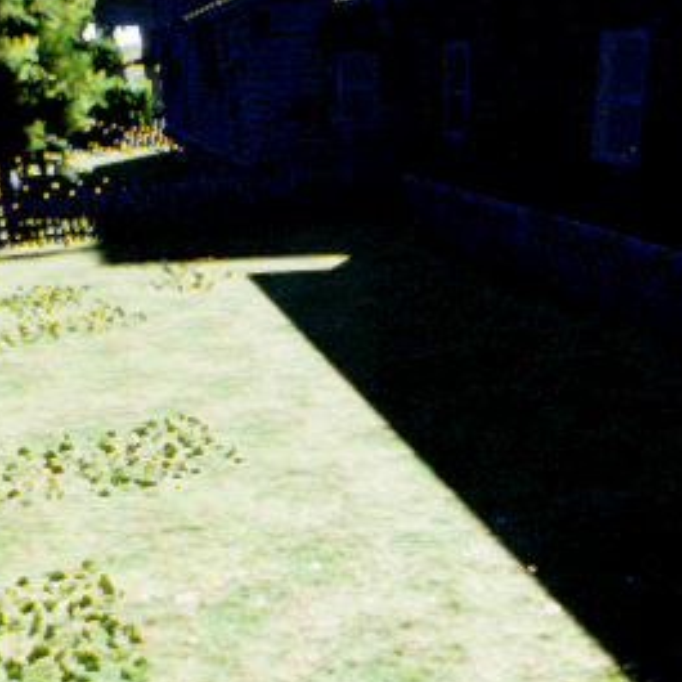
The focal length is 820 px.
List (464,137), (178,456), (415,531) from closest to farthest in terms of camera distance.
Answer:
1. (415,531)
2. (178,456)
3. (464,137)

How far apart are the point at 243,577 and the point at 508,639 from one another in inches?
78.7

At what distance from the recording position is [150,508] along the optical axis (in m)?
7.07

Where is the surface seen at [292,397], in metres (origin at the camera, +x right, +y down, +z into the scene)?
(-0.58, 0.71, 9.42)

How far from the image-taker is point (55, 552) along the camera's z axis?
21.1ft

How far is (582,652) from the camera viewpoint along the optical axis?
5045 millimetres

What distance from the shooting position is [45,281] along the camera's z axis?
1562 centimetres

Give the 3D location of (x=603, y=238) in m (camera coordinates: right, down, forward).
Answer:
(3.59, -1.32, 11.79)

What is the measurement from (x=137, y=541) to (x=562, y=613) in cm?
336

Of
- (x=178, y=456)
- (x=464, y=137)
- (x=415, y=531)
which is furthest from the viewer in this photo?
(x=464, y=137)

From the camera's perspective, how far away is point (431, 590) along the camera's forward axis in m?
5.74

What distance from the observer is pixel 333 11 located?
20688mm

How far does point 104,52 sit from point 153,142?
724 inches

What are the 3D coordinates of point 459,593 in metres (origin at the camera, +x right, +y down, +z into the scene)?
(0.84, 1.82, 5.70)

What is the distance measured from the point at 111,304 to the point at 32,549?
7.72 meters

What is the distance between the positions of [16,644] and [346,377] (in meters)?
5.43

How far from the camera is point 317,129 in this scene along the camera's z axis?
2132 centimetres

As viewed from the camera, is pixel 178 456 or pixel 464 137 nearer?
pixel 178 456

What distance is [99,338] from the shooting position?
12.0 meters

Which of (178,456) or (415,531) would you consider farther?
(178,456)

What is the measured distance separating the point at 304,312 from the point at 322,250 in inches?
173

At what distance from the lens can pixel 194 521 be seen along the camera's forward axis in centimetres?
682
